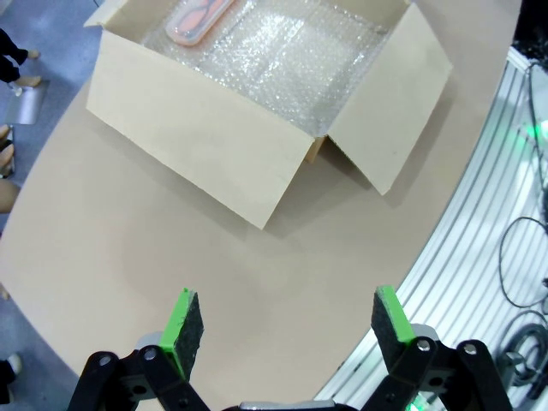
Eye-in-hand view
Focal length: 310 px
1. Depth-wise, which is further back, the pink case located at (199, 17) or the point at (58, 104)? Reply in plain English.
The point at (58, 104) is farther.
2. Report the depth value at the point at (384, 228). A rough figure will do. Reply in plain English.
Around 401 mm.
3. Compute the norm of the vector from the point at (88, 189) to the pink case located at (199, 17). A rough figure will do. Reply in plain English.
318 mm
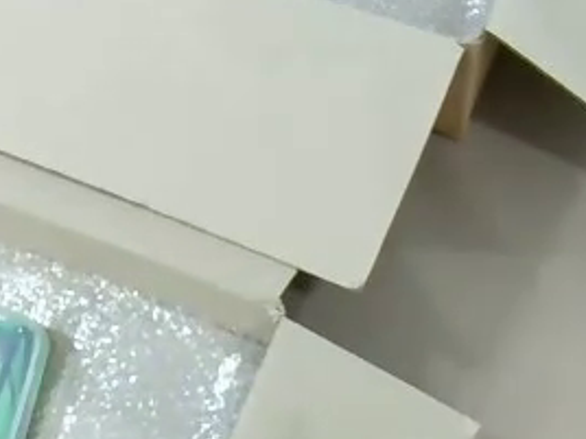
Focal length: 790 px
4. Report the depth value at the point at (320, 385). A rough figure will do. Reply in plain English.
Around 342 mm.
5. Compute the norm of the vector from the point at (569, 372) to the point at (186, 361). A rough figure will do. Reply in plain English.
215 mm
